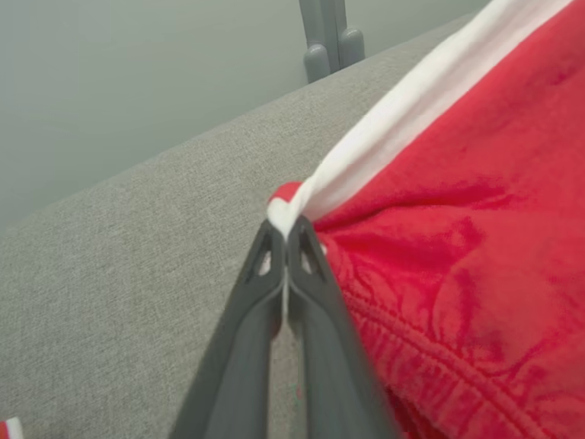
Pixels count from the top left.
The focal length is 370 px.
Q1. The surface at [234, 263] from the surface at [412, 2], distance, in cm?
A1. 60.5 centimeters

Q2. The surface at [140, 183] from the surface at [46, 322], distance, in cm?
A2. 11.0 centimeters

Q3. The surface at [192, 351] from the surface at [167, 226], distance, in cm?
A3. 8.3 centimeters

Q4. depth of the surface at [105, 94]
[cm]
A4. 48.9 centimeters

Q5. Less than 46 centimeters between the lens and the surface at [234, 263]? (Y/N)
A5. Y

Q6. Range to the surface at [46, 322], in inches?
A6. 7.7 inches

